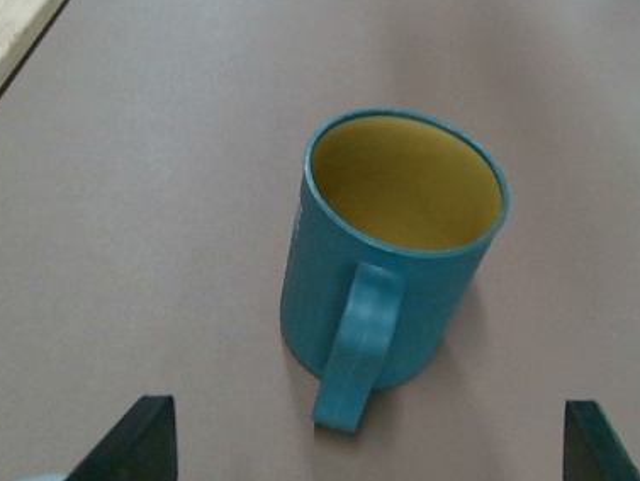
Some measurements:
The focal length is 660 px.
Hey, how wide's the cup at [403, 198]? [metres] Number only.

0.071

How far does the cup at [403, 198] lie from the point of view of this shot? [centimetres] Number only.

30.1

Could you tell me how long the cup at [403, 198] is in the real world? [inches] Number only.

4.7

